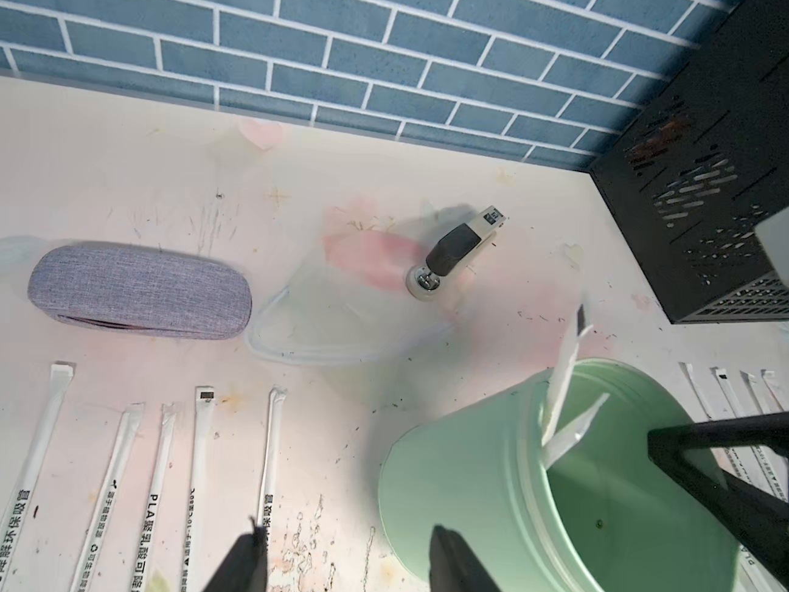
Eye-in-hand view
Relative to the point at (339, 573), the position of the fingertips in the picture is higher.
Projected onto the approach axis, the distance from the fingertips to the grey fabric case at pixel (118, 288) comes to 0.222 m.
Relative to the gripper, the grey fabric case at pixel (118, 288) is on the left.
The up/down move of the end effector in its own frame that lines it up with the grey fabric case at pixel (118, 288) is 0.042 m down.
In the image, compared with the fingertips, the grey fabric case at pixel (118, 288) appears higher.
